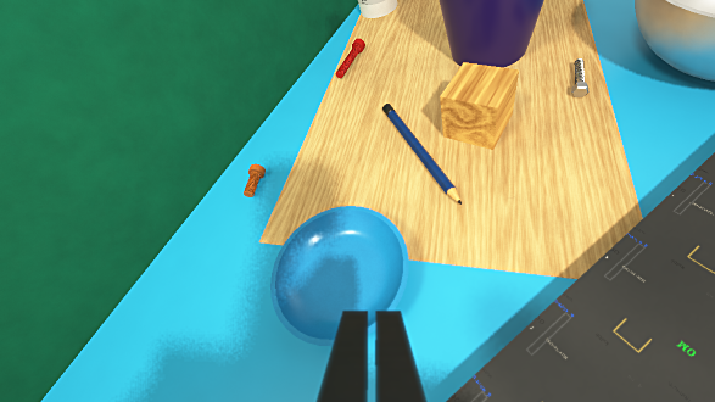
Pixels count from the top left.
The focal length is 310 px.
How much does the wrist need to advance for the fingertips to be even with the cube? Answer: 5.0 inches.
Teleop check — nudging the hand 4 inches forward, would it still be short of the bolt at (579, 79)? Answer: Yes.
what sideways move puts the gripper in line with the bolt at (579, 79)? Answer: Right: 5.9 inches.
In gripper terms, how much left/right and up/down until the tool tip points at the cube? Answer: Right: 2.6 inches, up: 2.3 inches.
Need to align with the pencil at (422, 154): what's my horizontal and vertical correction? Answer: Right: 1.4 inches, up: 1.0 inches.
Find the depth of the pencil at (422, 154). Answer: 8.7 inches.
How much do I need to move up or down, in my own frame, to center the gripper on the bolt at (356, 50)? Answer: Up: 4.3 inches.
How much left-right adjustment before the fingers are lined up with the bolt at (255, 179)? Answer: Left: 3.6 inches.
